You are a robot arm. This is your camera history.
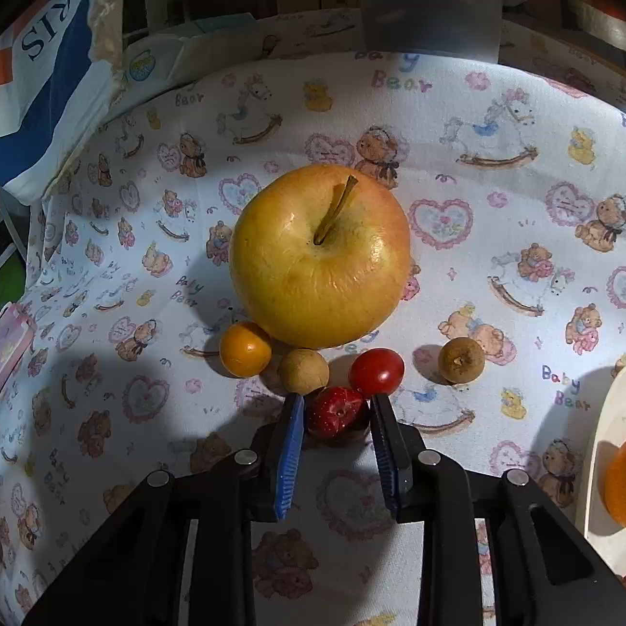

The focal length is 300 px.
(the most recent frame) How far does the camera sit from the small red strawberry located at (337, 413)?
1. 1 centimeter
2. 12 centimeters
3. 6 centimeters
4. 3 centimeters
2. 12 centimeters
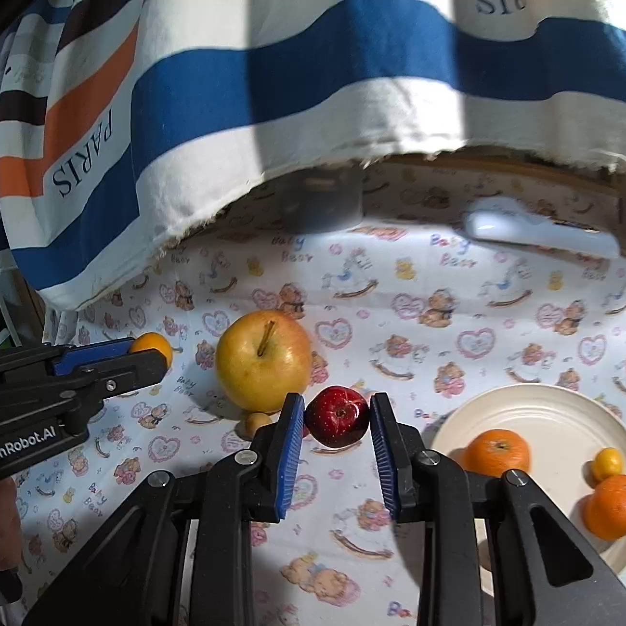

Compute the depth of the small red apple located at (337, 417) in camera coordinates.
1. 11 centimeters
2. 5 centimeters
1. 11 centimeters
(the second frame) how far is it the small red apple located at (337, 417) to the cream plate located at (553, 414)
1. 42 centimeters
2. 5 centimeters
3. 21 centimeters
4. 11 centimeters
3. 21 centimeters
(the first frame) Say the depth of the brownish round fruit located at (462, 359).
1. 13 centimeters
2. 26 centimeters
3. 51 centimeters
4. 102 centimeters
1. 13 centimeters
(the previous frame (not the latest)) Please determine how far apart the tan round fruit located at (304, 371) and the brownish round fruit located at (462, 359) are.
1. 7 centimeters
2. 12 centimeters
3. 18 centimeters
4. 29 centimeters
1. 7 centimeters
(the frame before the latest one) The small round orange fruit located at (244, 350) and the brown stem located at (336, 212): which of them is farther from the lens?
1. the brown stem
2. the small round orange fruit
2. the small round orange fruit
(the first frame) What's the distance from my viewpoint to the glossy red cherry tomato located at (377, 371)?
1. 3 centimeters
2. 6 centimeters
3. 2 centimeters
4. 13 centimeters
4. 13 centimeters
